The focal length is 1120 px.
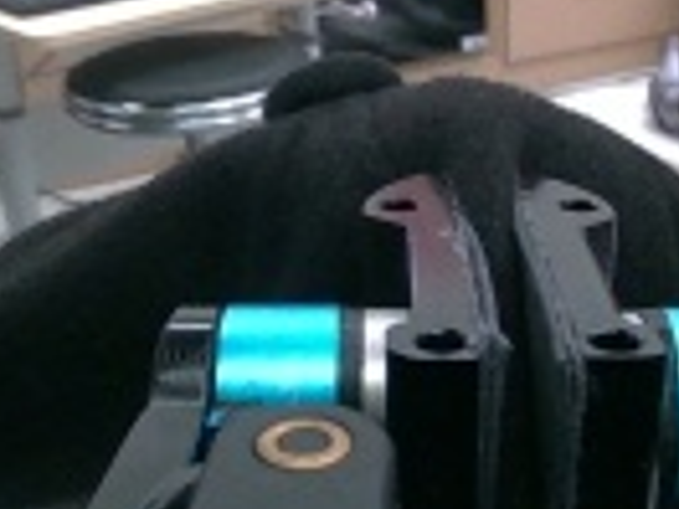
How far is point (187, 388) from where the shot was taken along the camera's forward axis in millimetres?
85

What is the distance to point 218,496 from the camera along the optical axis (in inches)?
2.60

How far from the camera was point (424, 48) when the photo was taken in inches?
119.94

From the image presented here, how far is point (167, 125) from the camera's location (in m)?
1.339

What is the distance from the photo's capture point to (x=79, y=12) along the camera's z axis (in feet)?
4.661

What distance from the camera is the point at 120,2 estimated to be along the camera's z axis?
147.2 centimetres

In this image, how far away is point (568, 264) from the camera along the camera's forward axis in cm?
9.5

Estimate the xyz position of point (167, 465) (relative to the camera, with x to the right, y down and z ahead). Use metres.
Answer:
(-0.012, 0.015, 0.078)

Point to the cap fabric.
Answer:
(311, 187)

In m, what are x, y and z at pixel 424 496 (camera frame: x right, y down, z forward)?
(0.006, 0.018, 0.082)

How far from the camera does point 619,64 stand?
127.14 inches
